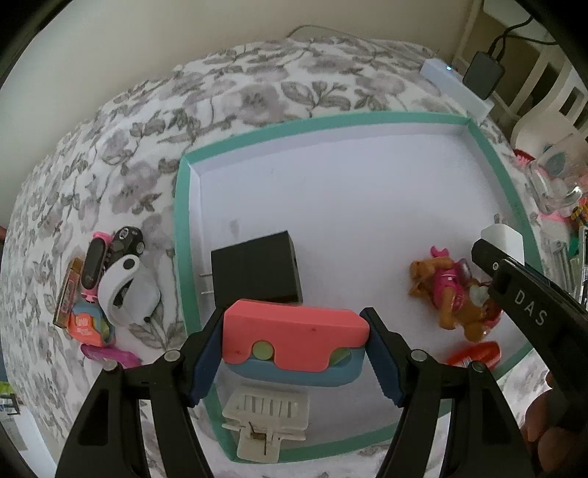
Depth comparison of point 230,154 and point 420,91: the farther is point 420,91.
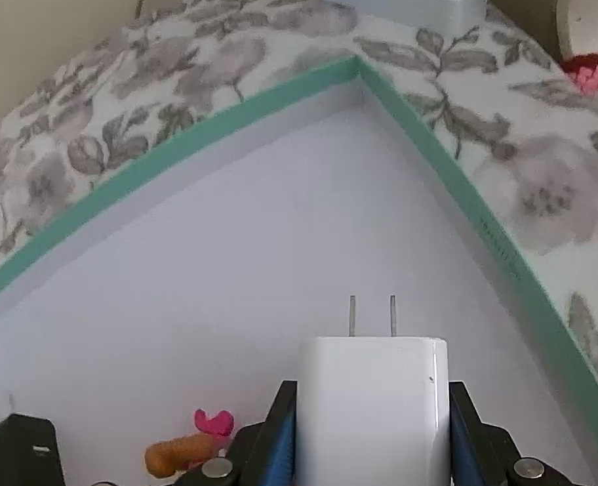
Depth comparison of point 43,269 and point 372,213: the farther is point 43,269.
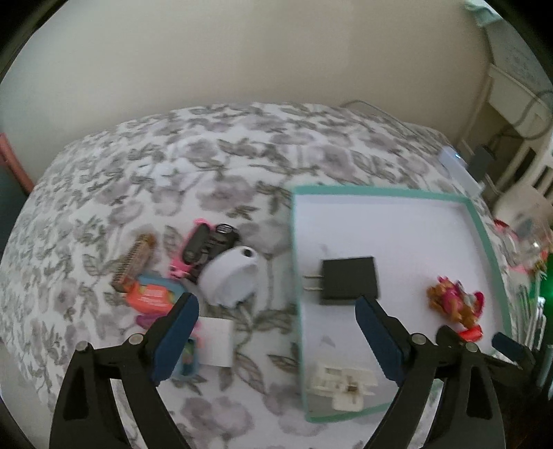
Depth comparison of point 200,313 and point 321,362: the farther is point 200,313.
